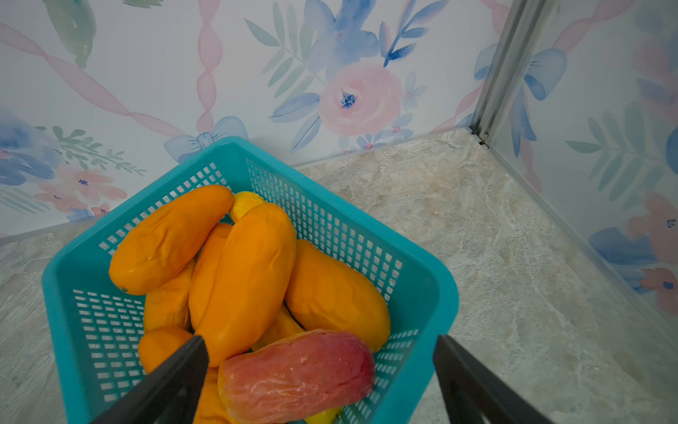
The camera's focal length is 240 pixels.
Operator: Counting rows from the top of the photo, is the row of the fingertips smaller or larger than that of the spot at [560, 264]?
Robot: larger
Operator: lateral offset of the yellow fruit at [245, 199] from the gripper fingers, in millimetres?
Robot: 119 mm to the left
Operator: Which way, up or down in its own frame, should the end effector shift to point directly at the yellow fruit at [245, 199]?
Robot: down
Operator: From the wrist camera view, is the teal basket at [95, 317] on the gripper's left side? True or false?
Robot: true
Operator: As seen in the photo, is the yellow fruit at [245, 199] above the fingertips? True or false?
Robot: true
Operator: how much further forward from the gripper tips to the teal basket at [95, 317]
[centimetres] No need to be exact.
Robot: approx. 11 cm
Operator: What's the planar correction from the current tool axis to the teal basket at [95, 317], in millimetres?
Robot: 241 mm to the left, 115 mm down
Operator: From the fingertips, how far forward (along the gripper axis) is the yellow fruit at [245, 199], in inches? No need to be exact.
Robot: approx. 10 in
